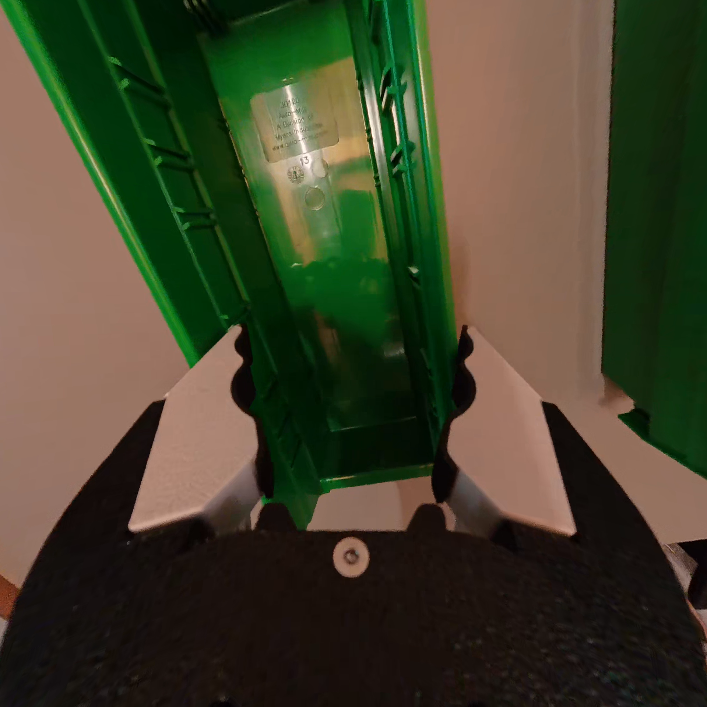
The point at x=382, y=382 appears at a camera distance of 22.8 centimeters.
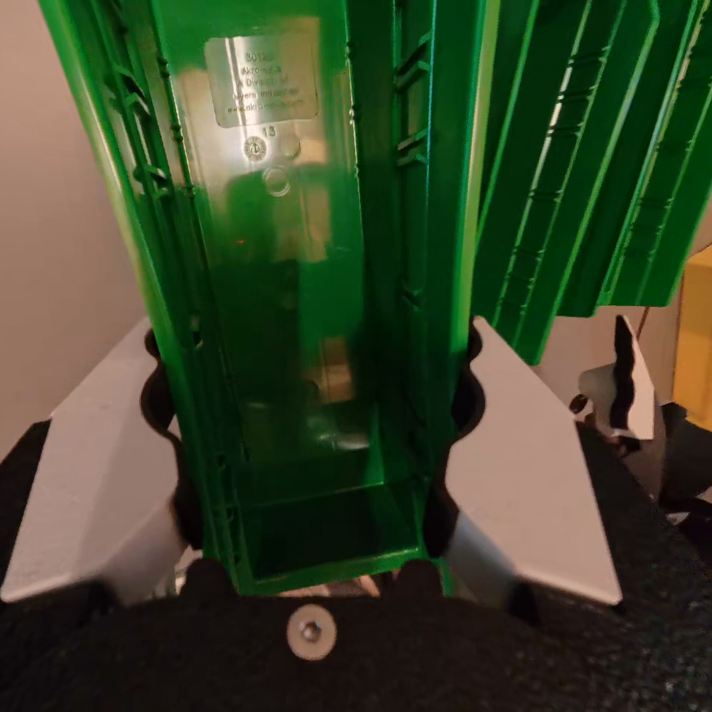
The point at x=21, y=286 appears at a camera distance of 25.8 centimeters.
